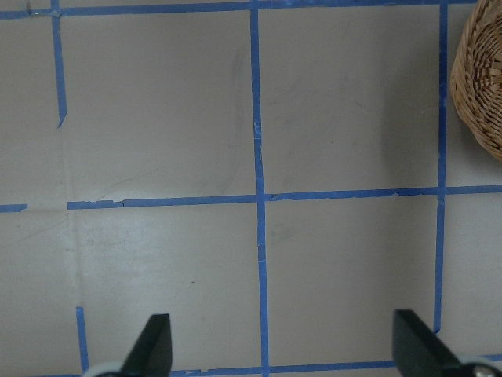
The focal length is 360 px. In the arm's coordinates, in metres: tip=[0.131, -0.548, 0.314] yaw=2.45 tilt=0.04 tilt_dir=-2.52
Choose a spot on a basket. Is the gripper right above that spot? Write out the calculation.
Basket: at (467, 78)
Where the gripper would land: (260, 220)
Gap right in the picture ≈ 0.225 m
Gap up in the picture ≈ 0.160 m
Picture right, in the arm's axes = (cos(yaw), sin(yaw)) = (cos(2.45), sin(2.45)) = (-0.770, 0.638)
Picture up, in the arm's axes = (-sin(yaw), cos(yaw)) = (-0.638, -0.770)
Move = gap right × picture right + gap up × picture up = 0.225 × (-0.770, 0.638) + 0.160 × (-0.638, -0.770) = (-0.275, 0.020) m
New position = tip + move = (0.131, -0.548) + (-0.275, 0.020) = (-0.144, -0.528) m
Distance to move = √((-0.275)² + 0.020²) = 0.276 m
Lined up (within 0.02 m)? 0.276 ≥ 0.02, so no
